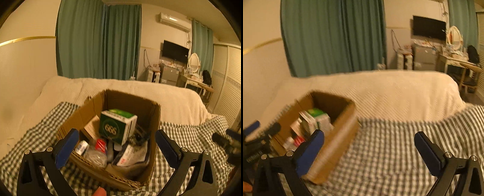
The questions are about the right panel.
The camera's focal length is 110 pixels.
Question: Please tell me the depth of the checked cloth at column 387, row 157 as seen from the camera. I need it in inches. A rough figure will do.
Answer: roughly 12 in

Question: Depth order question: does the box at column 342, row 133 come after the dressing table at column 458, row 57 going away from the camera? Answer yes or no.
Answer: no

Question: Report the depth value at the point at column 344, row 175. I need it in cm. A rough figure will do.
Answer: roughly 27 cm

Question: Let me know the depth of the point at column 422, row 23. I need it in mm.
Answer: roughly 1490 mm

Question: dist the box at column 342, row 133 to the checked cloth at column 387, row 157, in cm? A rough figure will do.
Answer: roughly 17 cm

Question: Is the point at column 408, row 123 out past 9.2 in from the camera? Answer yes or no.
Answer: yes

